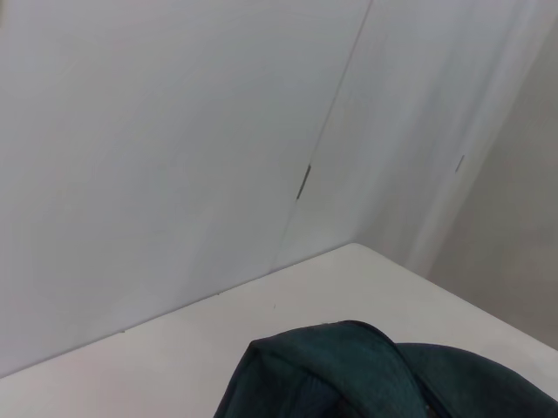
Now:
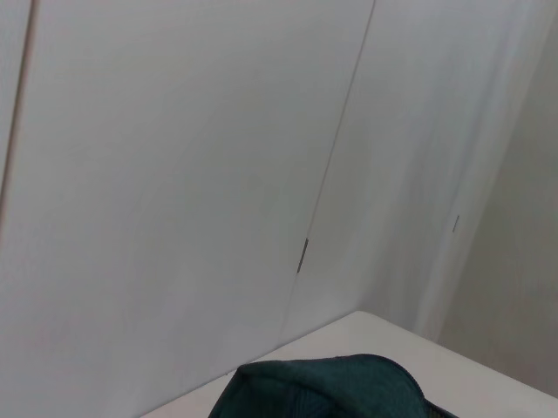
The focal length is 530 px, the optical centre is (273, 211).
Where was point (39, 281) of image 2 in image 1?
[27, 183]
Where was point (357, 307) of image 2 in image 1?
[352, 239]
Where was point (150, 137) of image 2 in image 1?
[151, 35]
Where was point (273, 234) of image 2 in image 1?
[275, 157]
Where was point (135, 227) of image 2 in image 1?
[131, 135]
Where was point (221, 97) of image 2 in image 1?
out of view
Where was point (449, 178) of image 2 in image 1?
[459, 114]
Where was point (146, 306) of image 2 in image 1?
[141, 219]
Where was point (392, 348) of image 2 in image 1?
[384, 281]
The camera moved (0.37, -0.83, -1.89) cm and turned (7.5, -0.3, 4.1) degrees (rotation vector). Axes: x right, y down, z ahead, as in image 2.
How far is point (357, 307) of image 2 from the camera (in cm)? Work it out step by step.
In image 1: (352, 239)
Lens distortion: small
With the camera's turn undone = (352, 239) rotated by (-7.5, 0.3, -4.1) degrees = (360, 303)
Parallax in y = 303 − 307 = -4 px, too small to triangulate
Estimated depth ≈ 84.1 cm
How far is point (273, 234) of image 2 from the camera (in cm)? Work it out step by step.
In image 1: (275, 157)
Lens distortion: small
With the camera's turn undone = (275, 157) rotated by (-7.5, 0.3, -4.1) degrees = (276, 226)
Parallax in y = 226 − 234 = -8 px, too small to triangulate
Estimated depth ≈ 53.4 cm
